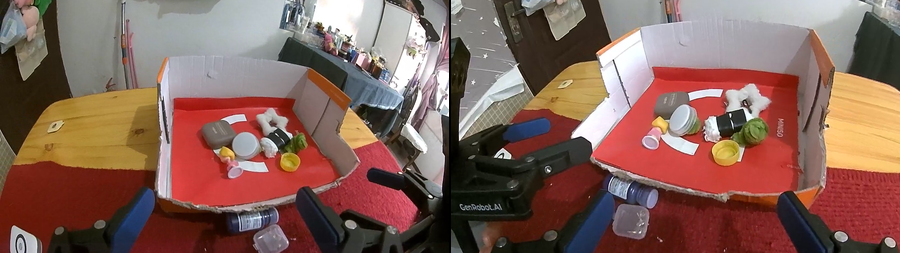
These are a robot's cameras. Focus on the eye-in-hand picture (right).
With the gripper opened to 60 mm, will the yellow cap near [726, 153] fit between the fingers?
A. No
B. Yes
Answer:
B.
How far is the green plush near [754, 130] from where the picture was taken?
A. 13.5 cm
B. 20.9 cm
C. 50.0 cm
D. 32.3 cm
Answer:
B.
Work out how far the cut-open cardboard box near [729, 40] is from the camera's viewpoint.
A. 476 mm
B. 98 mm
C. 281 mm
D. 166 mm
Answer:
C.
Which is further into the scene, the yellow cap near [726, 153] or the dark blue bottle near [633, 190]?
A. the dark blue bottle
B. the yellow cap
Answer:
B.
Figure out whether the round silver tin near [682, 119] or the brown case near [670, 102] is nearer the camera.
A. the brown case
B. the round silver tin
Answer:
B.
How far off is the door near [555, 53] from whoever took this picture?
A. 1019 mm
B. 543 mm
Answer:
A.
